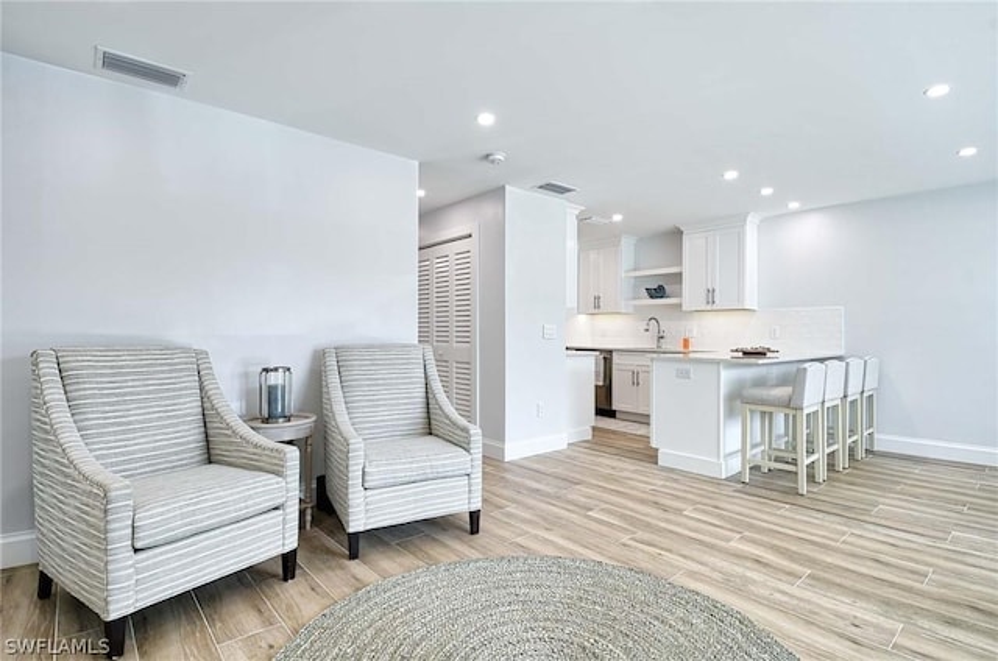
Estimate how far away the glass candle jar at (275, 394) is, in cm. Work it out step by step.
Edge pixels: (275, 366), (275, 422)
Real size ≈ 31.3 cm
Size in the image = 422 - 366 = 56 px
Focal length ≈ 520 px
Distance from the camera = focal length × real size / size in the image = 520 × 31.3 / 56 = 290.6 cm
